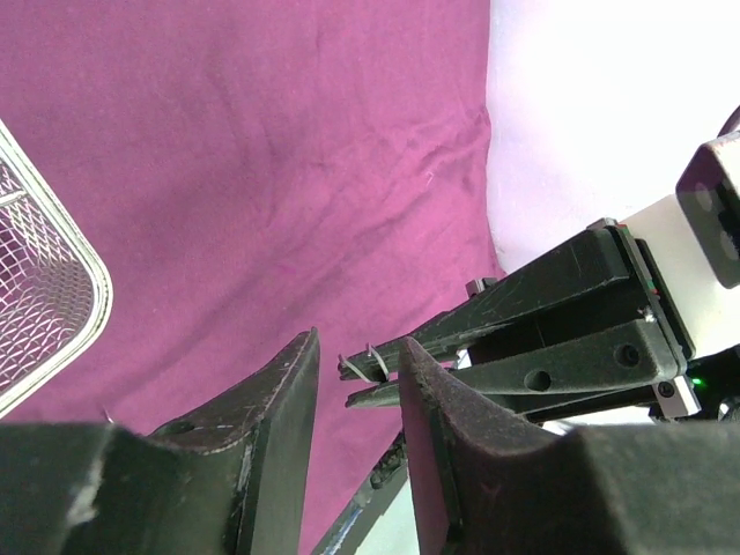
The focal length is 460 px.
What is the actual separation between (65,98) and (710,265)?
27.8cm

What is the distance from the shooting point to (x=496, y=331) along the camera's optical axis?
0.201 meters

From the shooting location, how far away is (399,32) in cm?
40.5

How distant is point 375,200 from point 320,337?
134mm

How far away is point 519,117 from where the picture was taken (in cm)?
60.5

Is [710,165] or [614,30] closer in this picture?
[710,165]

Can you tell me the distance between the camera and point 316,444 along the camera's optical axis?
423mm

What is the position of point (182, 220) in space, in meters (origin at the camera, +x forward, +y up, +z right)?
(0.269, 0.036, -0.107)

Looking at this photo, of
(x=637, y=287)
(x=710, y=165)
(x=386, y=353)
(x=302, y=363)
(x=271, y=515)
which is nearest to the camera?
(x=271, y=515)

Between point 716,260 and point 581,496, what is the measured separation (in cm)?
16.3

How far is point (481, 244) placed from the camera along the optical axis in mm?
654

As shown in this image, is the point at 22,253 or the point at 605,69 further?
the point at 605,69

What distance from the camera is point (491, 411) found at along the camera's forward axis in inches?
3.18

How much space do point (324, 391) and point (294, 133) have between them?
0.743 feet

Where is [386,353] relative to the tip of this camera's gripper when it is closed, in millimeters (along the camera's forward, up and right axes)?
(42, -12, 12)

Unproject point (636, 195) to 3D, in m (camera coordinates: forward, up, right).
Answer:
(0.579, 0.109, 0.355)

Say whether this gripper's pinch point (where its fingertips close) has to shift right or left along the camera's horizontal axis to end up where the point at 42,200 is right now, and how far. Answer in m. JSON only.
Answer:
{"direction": "left", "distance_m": 0.106}

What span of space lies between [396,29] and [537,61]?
0.814 ft

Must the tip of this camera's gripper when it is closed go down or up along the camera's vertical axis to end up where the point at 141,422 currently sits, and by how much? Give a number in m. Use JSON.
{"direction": "down", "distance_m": 0.067}

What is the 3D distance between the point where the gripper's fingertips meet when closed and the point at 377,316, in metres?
0.317

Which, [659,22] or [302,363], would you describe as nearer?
[302,363]

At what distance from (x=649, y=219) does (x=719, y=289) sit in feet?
0.113

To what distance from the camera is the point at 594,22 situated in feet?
1.643

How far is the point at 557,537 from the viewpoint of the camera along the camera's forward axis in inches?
1.41

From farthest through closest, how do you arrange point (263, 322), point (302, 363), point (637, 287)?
point (263, 322)
point (637, 287)
point (302, 363)

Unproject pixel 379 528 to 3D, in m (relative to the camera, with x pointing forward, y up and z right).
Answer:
(0.580, -0.321, 0.024)

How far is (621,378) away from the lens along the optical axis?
156 millimetres
